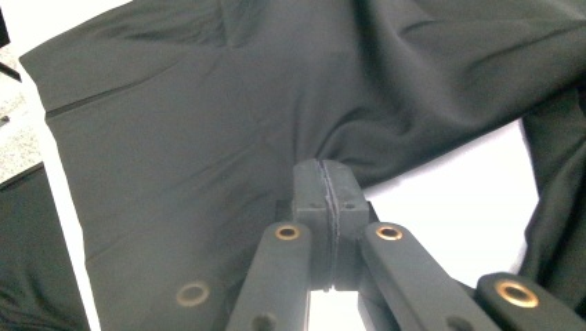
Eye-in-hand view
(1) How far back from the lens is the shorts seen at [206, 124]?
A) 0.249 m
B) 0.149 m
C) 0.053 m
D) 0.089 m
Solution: B
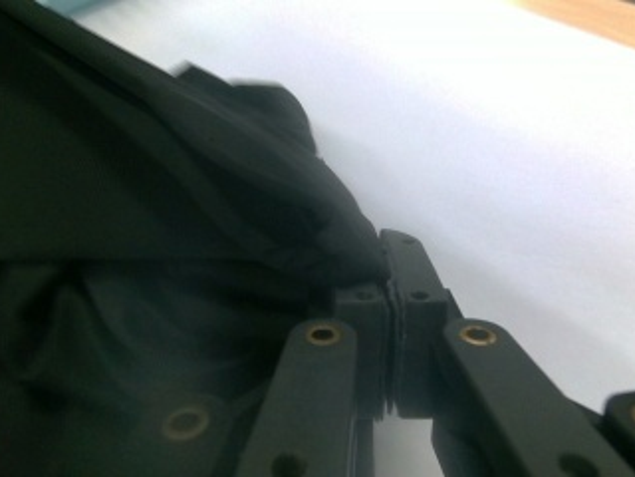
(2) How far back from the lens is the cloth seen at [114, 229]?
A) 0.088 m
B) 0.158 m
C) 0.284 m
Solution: B
